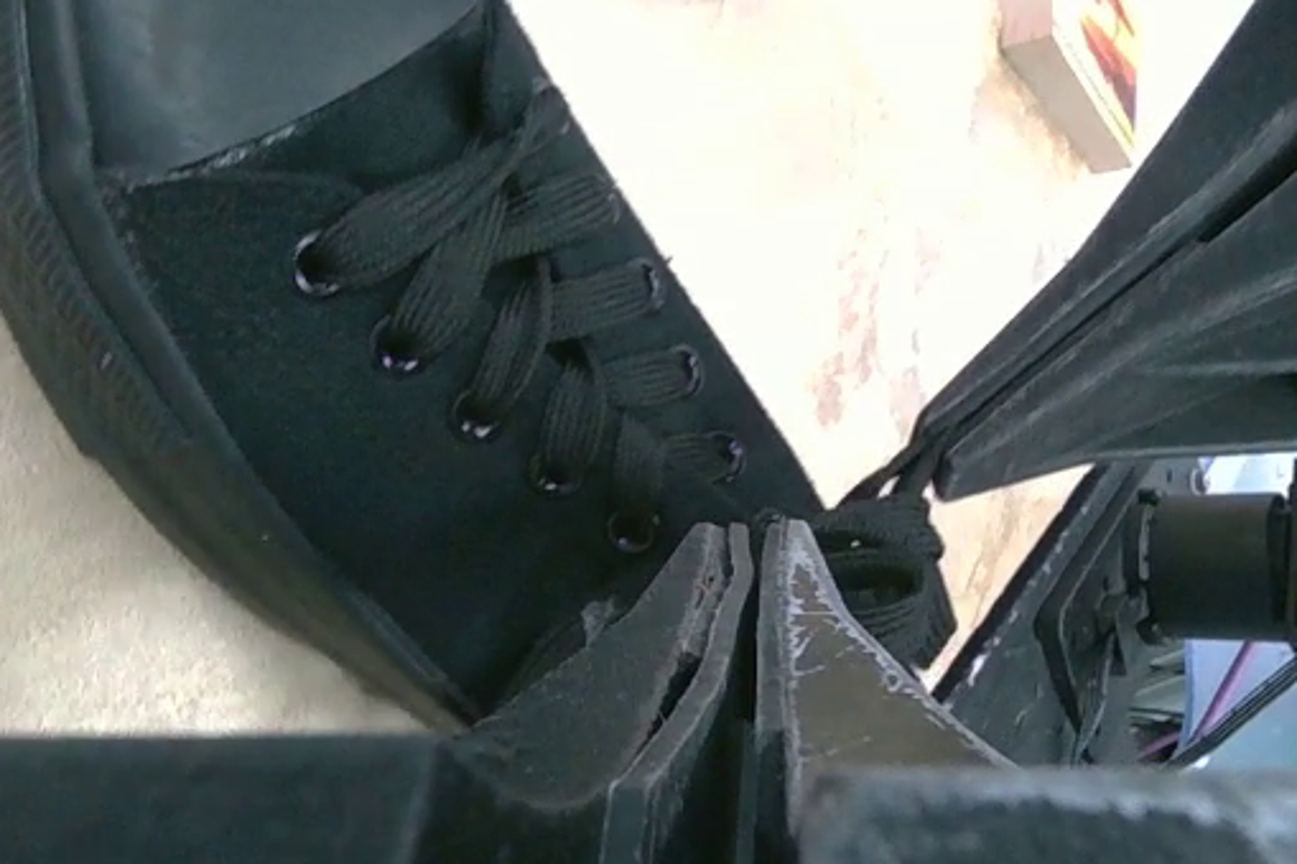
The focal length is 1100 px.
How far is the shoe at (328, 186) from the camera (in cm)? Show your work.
True size ≈ 8.4 cm
Edge pixels: (34, 371), (537, 55)
Size in the image = sqrt((537 - 34)^2 + (371 - 55)^2) = 594 px
Depth = focal length * true size / size in the image = 1100 * 8.4 / 594 = 15.6 cm
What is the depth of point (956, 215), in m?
0.392
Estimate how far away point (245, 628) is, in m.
0.173
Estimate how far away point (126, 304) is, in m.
0.135
